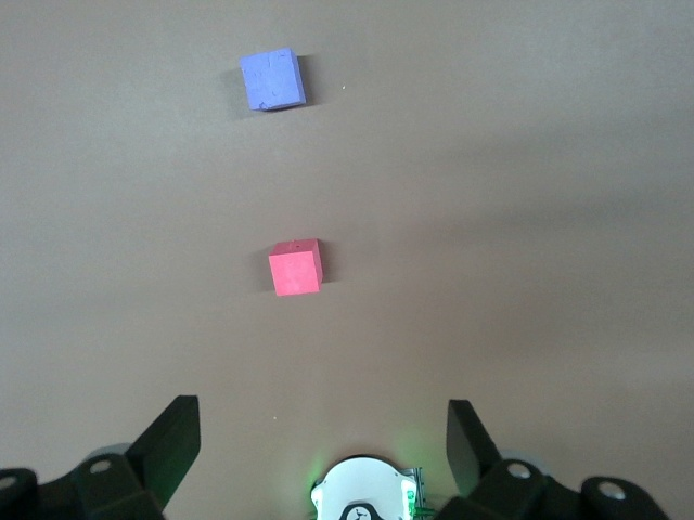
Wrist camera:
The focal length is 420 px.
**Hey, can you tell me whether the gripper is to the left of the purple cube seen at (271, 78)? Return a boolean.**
false

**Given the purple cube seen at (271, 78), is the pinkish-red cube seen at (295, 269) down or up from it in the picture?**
down

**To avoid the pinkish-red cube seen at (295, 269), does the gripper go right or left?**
right

